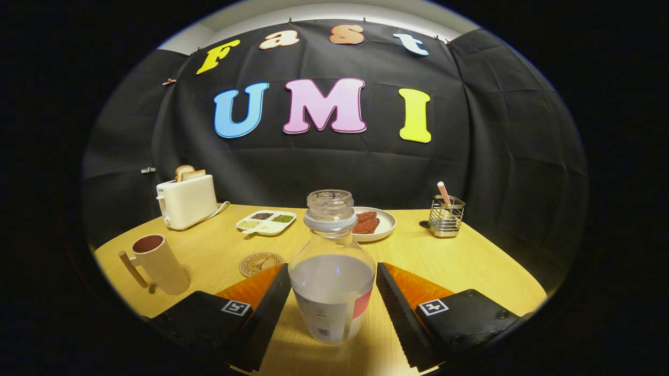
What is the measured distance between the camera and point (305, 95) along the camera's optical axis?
64.0cm

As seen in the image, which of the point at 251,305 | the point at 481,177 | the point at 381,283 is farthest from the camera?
the point at 481,177

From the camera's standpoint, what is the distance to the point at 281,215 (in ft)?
1.68

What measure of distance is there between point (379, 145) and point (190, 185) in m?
0.71

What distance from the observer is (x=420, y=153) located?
2.212 ft

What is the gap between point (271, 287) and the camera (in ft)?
0.31

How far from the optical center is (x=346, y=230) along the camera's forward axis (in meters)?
0.11

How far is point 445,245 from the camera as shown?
324mm

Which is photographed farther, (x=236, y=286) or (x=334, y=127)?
(x=334, y=127)

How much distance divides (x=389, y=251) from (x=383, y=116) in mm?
595

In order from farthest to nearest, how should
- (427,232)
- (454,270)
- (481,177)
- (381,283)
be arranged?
(481,177) → (427,232) → (454,270) → (381,283)

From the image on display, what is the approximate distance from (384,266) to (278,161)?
2.169 ft

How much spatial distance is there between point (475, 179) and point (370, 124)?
1.945 ft

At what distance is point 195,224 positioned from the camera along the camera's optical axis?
1.477 ft

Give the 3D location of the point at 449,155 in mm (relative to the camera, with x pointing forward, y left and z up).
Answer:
(671, -529, 178)

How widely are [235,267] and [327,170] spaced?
1.746ft

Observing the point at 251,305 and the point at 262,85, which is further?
the point at 262,85

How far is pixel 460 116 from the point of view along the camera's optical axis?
24.92 inches

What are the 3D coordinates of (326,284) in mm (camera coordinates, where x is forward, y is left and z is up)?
(97, 6, -71)

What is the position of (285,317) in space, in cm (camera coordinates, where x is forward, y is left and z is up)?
(15.4, 6.4, -18.5)

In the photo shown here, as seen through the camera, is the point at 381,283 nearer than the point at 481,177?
Yes

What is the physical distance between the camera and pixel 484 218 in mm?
586

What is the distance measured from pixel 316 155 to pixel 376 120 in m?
0.29
